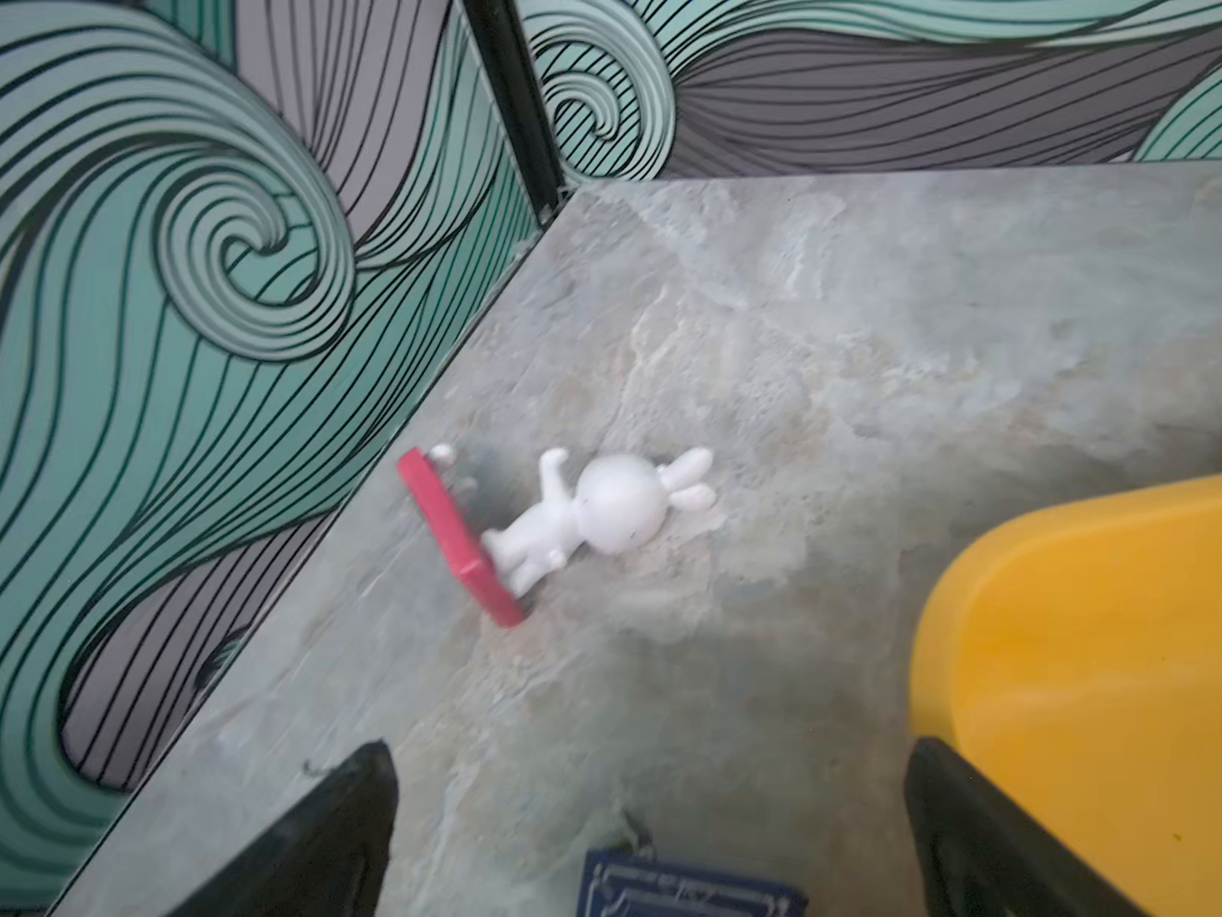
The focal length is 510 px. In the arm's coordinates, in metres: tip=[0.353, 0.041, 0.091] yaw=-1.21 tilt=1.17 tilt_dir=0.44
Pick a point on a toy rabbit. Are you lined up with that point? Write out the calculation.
Toy rabbit: pixel (607, 516)
Where the gripper would land if lowered straight down: (701, 825)
Error right in the picture ≈ -0.027 m
Error up in the picture ≈ 0.093 m
Picture right, in the arm's axes = (cos(yaw), sin(yaw)) = (cos(-1.21), sin(-1.21)) = (0.353, -0.936)
Picture up, in the arm's axes = (-sin(yaw), cos(yaw)) = (0.936, 0.353)
Move = error right · picture right + error up · picture up = -0.027 · (0.353, -0.936) + 0.093 · (0.936, 0.353) = (0.078, 0.058) m
Goal = tip + move = (0.353, 0.041) + (0.078, 0.058) = (0.431, 0.099) m
Distance to move = √(0.078² + 0.058²) = 0.097 m
Lined up (within 0.02 m)? 0.097 ≥ 0.02, so no
